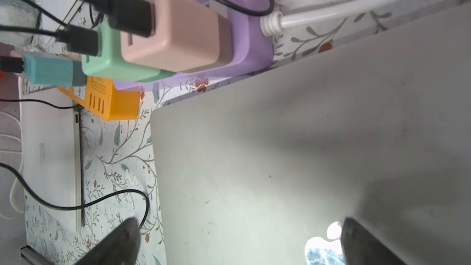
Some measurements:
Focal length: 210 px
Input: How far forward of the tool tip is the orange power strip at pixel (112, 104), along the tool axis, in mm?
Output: 135 millimetres.
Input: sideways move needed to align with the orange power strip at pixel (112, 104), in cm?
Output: 13.5 centimetres left.
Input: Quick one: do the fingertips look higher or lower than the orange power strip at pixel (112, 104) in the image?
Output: Lower.
